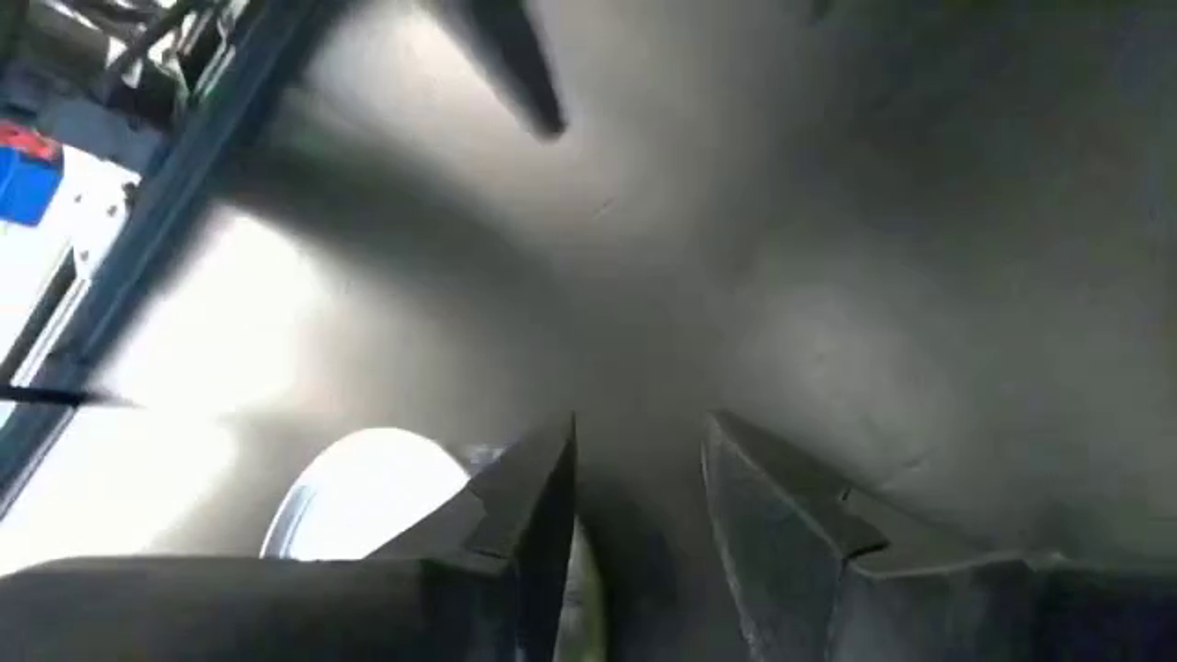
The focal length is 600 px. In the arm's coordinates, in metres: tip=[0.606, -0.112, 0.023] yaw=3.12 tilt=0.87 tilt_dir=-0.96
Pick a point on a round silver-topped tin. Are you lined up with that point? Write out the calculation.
Round silver-topped tin: at (377, 488)
Where the gripper would land if it went straight down: (680, 448)
Gap right in the picture ≈ -0.087 m
Gap up in the picture ≈ -0.005 m
Picture right, in the arm's axes = (cos(yaw), sin(yaw)) = (cos(3.12), sin(3.12)) = (-1.000, 0.022)
Picture up, in the arm's axes = (-sin(yaw), cos(yaw)) = (-0.022, -1.000)
Move = gap right × picture right + gap up × picture up = -0.087 × (-1.000, 0.022) + (-0.005) × (-0.022, -1.000) = (0.087, 0.003) m
Target = tip + move = (0.606, -0.112) + (0.087, 0.003) = (0.693, -0.109) m
Distance to move = √(0.087² + 0.003²) = 0.087 m
Lined up (within 0.02 m)? 0.087 ≥ 0.02, so no
